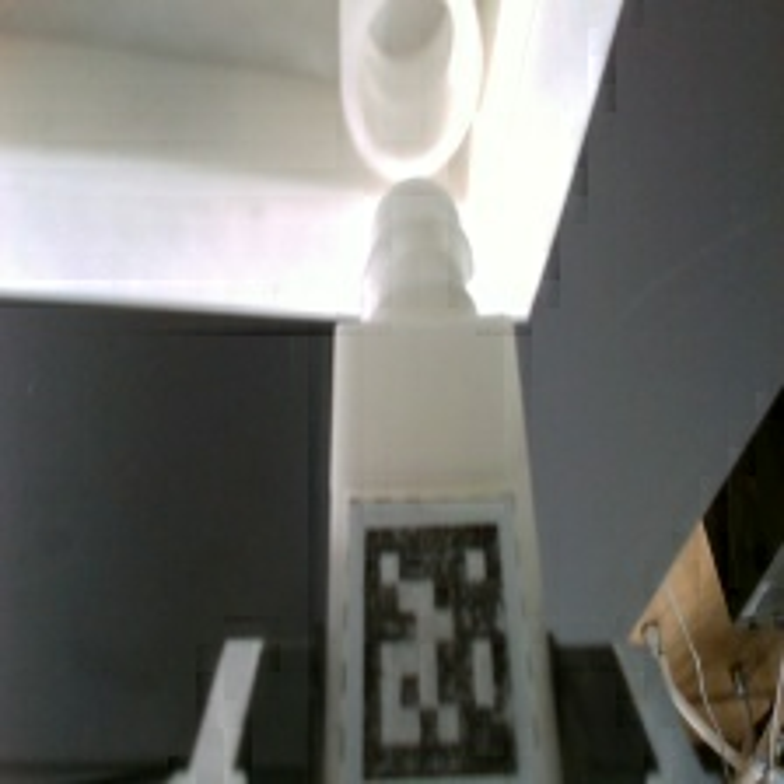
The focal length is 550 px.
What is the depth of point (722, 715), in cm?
230.8
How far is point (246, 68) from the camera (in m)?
0.15
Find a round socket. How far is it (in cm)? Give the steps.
Pixel: (411, 71)
Edge pixels: (341, 91), (477, 91)
Size in the image = 477 − 341 = 136 px
Real size ≈ 3.3 cm
Distance from the camera = focal length × real size ÷ size in the image = 550 × 3.3 ÷ 136 = 13.3 cm
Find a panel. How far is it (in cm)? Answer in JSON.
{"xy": [176, 176], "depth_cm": 13.8}
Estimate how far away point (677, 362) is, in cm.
24.2
